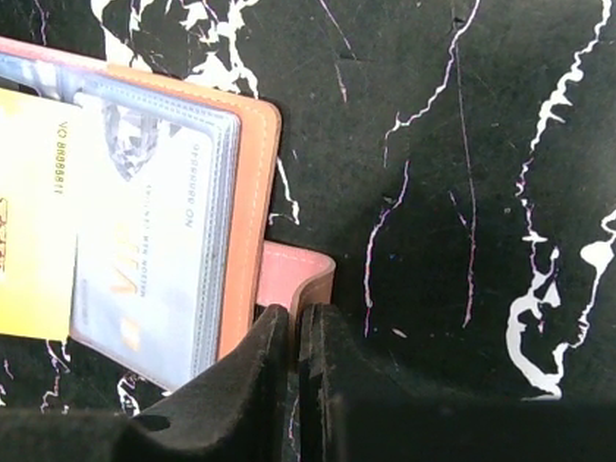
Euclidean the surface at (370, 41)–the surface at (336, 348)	3 in.
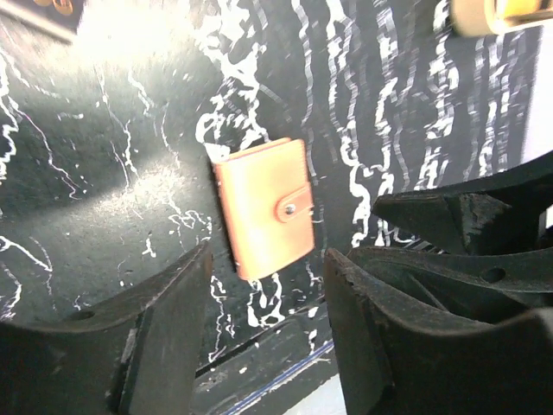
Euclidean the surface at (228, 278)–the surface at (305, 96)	7 in.
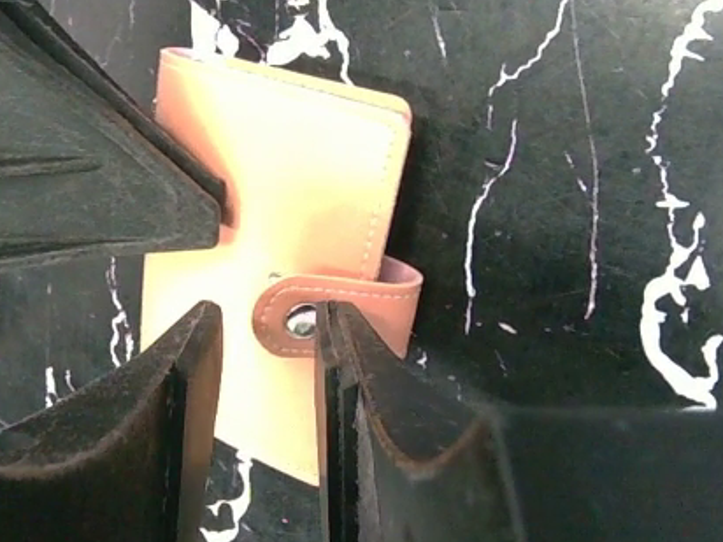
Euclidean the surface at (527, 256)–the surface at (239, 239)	3 in.
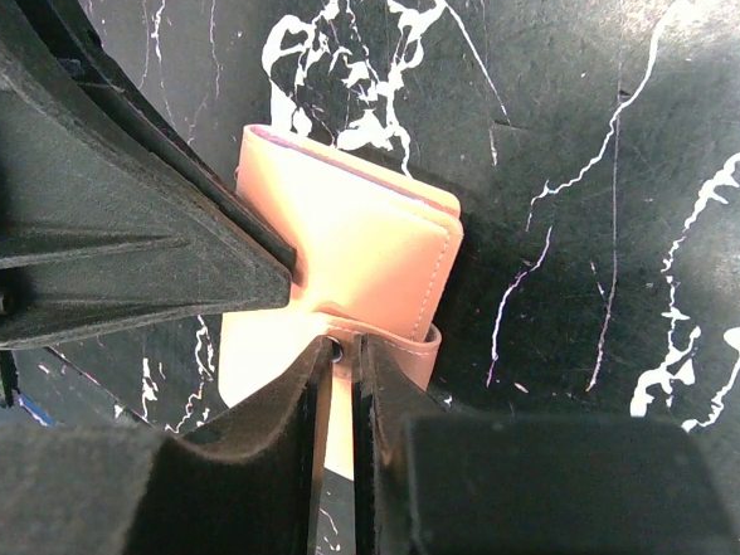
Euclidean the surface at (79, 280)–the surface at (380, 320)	3 in.
